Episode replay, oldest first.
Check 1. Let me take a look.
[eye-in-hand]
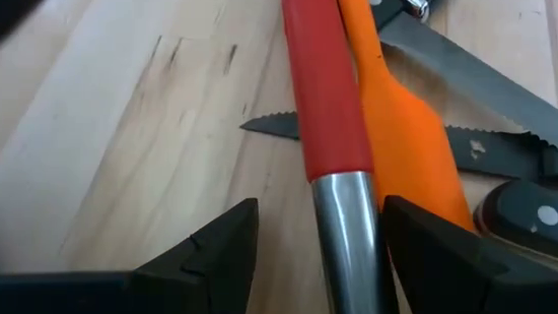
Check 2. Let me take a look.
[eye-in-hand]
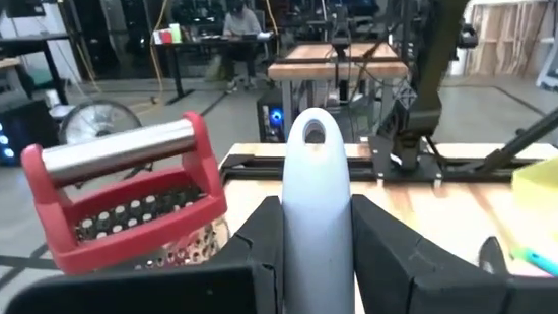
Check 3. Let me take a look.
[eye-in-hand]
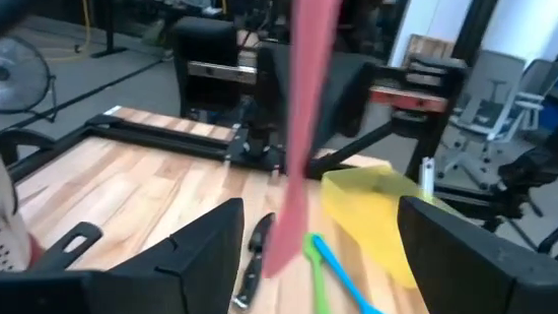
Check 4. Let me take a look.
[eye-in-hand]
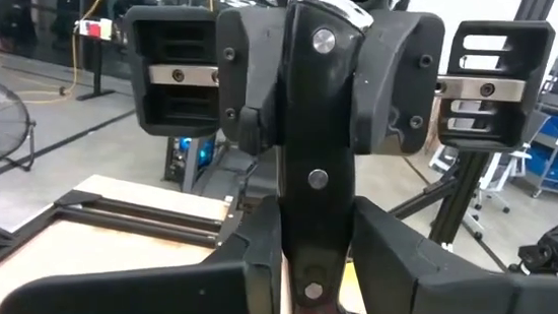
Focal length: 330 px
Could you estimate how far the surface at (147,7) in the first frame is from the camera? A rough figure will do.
roughly 164 mm

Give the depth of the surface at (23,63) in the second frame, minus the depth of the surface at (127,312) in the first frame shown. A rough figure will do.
3424 mm

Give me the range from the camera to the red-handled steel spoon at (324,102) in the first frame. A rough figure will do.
roughly 102 mm

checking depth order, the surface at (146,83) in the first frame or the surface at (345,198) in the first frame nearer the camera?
the surface at (345,198) in the first frame

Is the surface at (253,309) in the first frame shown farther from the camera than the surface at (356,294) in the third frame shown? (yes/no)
no

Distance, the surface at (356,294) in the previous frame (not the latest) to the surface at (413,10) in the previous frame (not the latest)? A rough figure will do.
roughly 4759 mm

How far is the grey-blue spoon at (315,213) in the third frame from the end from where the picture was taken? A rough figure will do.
roughly 89 mm

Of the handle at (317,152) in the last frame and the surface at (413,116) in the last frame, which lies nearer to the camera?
the handle at (317,152) in the last frame

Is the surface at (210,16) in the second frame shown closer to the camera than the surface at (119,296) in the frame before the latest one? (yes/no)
no

